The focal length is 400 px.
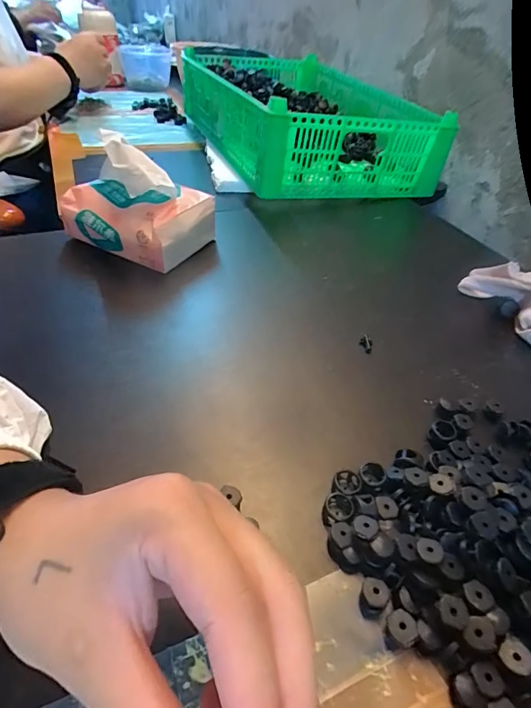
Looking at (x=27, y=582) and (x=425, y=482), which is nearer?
(x=27, y=582)

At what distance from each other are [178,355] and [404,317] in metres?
0.21

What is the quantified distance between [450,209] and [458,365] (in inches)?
17.08

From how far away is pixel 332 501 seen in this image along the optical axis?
0.23m

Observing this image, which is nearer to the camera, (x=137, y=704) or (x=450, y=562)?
(x=137, y=704)

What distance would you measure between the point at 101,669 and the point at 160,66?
1314 millimetres

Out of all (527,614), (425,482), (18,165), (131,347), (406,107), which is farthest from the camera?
(18,165)

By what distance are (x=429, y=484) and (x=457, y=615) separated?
6.4 centimetres

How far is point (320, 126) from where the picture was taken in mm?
491

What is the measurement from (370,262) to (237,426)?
0.894ft

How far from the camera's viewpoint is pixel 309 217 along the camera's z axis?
0.54m

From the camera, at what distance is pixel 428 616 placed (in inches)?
7.45

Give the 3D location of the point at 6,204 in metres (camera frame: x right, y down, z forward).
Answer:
(-0.448, -0.259, 0.694)

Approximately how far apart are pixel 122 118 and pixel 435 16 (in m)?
0.60

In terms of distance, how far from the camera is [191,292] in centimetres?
39.7

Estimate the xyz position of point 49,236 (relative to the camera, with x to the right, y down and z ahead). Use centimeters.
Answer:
(-23.9, -13.0, 44.3)

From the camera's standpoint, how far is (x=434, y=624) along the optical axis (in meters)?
0.19

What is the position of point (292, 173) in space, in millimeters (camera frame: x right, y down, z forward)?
(35, -237, 527)

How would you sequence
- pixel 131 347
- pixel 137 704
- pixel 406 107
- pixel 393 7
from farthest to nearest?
pixel 393 7, pixel 406 107, pixel 131 347, pixel 137 704

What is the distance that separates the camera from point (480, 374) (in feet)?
1.08

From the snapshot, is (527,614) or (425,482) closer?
(527,614)

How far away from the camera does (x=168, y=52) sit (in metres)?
1.08

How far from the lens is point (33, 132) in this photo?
32.47 inches
